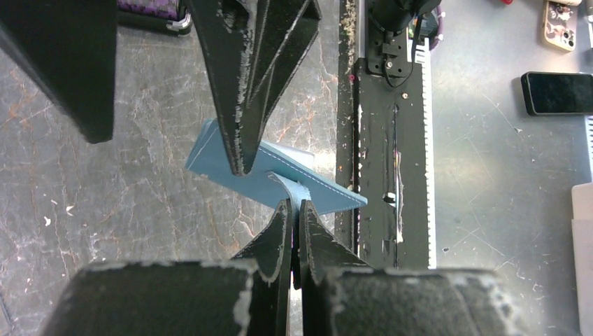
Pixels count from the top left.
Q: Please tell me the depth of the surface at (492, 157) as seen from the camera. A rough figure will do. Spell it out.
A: Five hundred nine millimetres
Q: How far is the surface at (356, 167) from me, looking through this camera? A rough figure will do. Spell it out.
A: Four hundred fifty millimetres
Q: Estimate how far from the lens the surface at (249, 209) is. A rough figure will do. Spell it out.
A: Four hundred three millimetres
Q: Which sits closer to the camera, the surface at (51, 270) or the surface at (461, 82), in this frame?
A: The surface at (51, 270)
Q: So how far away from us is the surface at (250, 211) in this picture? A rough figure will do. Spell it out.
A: Four hundred four millimetres
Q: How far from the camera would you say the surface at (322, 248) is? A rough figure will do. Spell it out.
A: Eighty-seven millimetres
